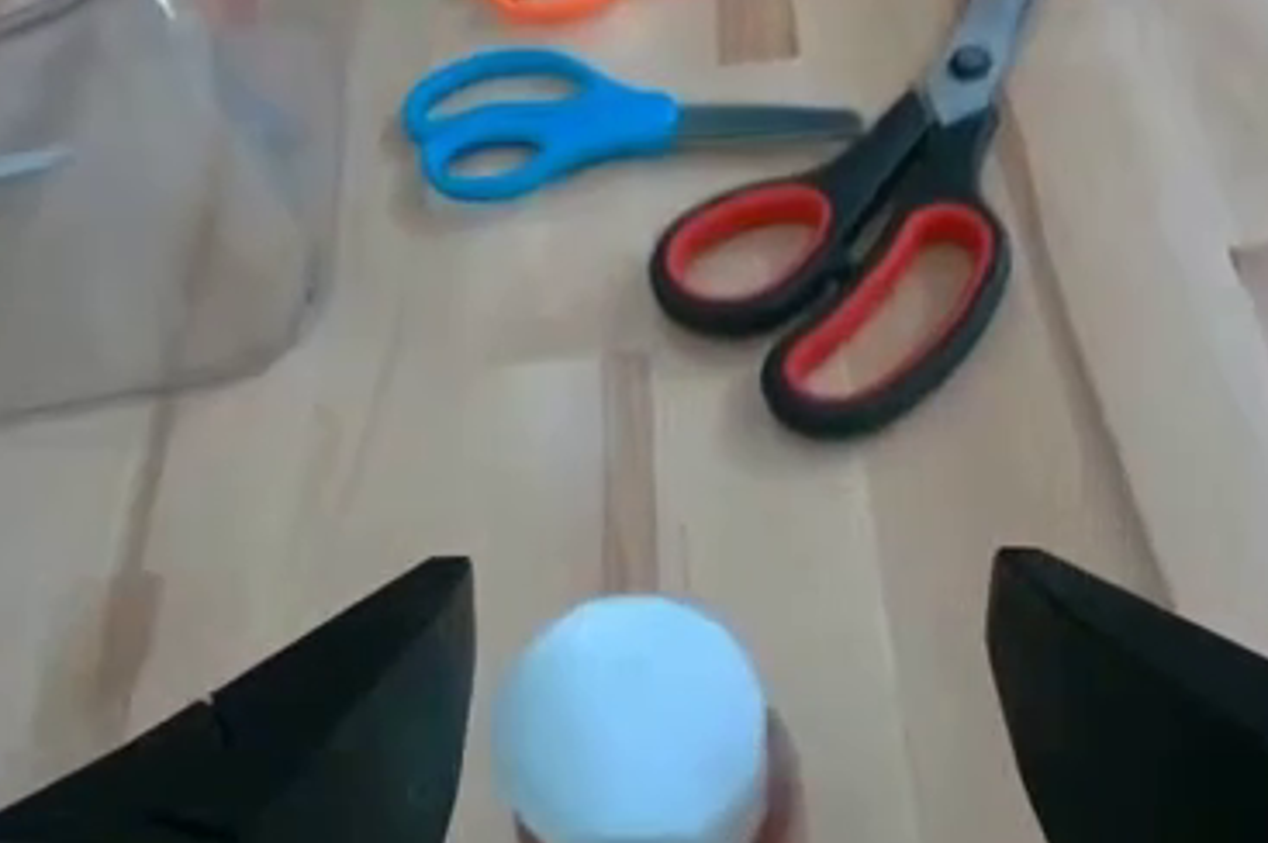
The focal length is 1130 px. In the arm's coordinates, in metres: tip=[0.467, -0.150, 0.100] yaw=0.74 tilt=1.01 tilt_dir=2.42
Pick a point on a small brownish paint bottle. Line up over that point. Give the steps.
Small brownish paint bottle: pixel (630, 761)
Spot straight below the gripper: (765, 643)
Gap right in the image ≈ -0.013 m
Gap up in the image ≈ -0.011 m
Image right, in the arm's axes = (cos(yaw), sin(yaw)) = (cos(0.74), sin(0.74)) = (0.738, 0.674)
Image up, in the arm's axes = (-sin(yaw), cos(yaw)) = (-0.674, 0.738)
Move = gap right * image right + gap up * image up = -0.013 * (0.738, 0.674) + (-0.011) * (-0.674, 0.738) = (-0.002, -0.017) m
Target = tip + move = (0.467, -0.150) + (-0.002, -0.017) = (0.465, -0.167) m
Distance to move = sqrt((-0.002)^2 + (-0.017)^2) = 0.017 m
Lined up to begin with (within 0.02 m)? 0.017 < 0.02, so yes
